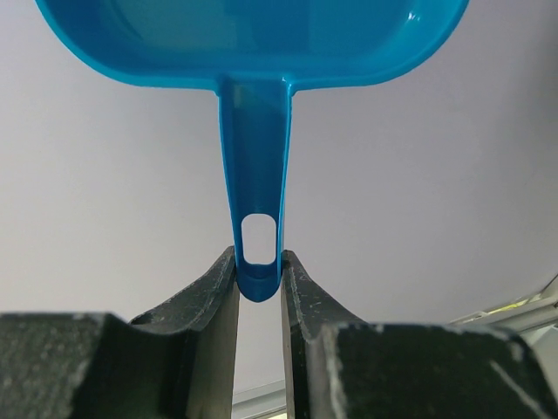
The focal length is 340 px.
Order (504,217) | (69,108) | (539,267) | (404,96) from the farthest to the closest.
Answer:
(539,267) → (504,217) → (404,96) → (69,108)

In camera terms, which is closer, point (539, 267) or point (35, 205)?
point (35, 205)

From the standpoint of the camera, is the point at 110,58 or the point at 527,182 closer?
the point at 110,58

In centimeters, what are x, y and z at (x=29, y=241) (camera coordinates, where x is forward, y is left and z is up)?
(23.8, 17.5, -2.1)

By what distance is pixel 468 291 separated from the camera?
17.17 inches

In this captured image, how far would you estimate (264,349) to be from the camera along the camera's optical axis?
0.386 m

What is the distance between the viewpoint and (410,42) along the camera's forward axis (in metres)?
0.102

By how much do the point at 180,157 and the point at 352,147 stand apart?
0.116 meters

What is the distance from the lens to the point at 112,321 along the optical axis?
0.034 metres

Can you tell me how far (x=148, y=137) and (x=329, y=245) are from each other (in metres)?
0.175

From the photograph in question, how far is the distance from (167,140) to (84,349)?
7.81 inches

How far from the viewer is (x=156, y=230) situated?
0.264 m

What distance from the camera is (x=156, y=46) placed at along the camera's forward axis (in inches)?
3.89

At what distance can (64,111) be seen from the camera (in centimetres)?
18.8

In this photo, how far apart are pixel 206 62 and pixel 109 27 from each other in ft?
0.094

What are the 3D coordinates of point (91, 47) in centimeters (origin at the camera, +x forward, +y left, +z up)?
(9.5, 5.2, 4.6)

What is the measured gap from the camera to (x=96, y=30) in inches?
3.75

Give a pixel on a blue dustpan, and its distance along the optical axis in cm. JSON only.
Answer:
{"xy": [253, 43], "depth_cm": 9.9}
